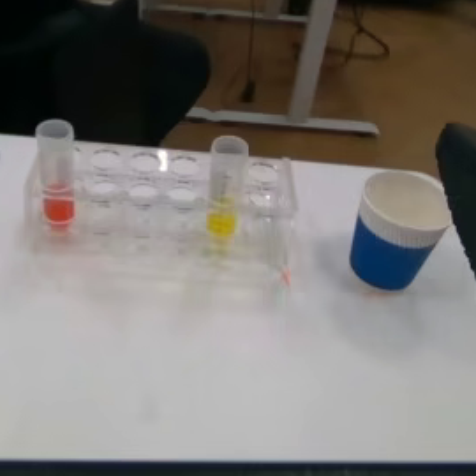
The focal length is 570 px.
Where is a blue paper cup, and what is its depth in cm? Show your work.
Pixel: (402, 223)
Opposite edges: (391, 289), (413, 175)
Span in pixels = √((413 - 391)² + (289 - 175)²) = 116 px
Actual span ≈ 10.2 cm
Depth = focal length × actual span / span in pixels = 570 × 10.2 / 116 = 50.1 cm
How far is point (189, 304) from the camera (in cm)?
49.1
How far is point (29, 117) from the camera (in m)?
1.12
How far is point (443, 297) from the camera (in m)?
0.51
